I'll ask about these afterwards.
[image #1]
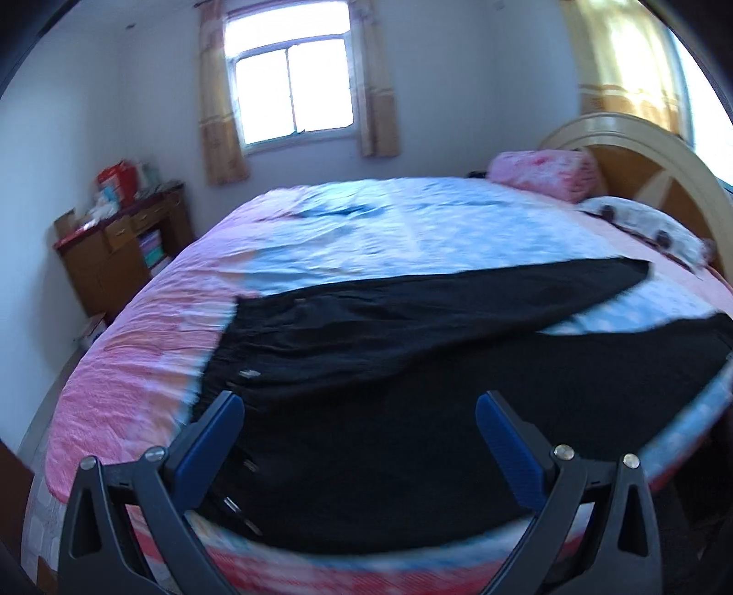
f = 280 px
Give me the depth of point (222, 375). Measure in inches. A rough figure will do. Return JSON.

{"value_in": 12}

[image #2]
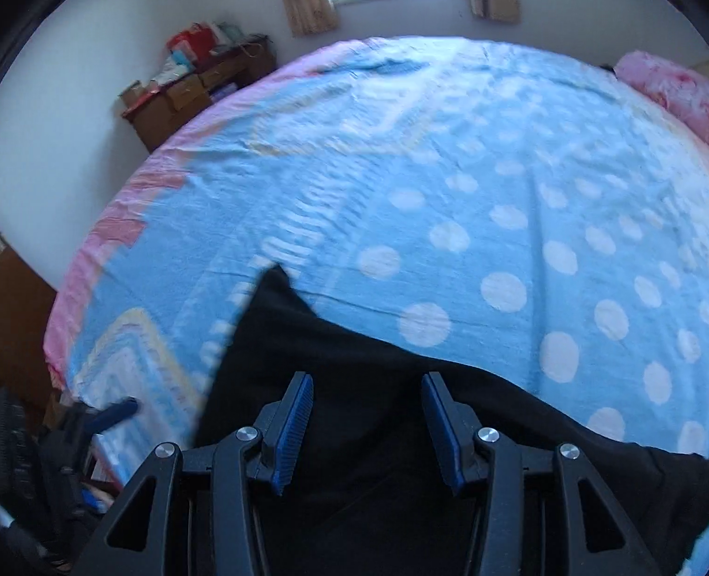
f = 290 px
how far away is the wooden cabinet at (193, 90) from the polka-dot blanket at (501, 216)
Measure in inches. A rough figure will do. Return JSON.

{"value_in": 83}

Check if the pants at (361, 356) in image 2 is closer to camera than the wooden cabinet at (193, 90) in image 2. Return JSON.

{"value": true}

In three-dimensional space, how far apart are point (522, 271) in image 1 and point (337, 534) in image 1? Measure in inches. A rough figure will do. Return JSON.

{"value_in": 20}

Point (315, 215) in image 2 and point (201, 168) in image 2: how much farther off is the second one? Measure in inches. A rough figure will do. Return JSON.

{"value_in": 5}

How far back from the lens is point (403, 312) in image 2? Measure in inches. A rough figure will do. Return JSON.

{"value_in": 7}

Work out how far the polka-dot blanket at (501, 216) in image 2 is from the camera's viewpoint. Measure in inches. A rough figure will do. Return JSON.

{"value_in": 8}

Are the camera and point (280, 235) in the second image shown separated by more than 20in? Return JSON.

{"value": false}

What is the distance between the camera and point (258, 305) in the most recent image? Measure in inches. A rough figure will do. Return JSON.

{"value_in": 8}

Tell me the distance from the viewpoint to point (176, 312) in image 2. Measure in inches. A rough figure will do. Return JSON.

{"value_in": 9}

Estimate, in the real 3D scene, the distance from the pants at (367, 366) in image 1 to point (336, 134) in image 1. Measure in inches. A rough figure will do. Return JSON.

{"value_in": 88}

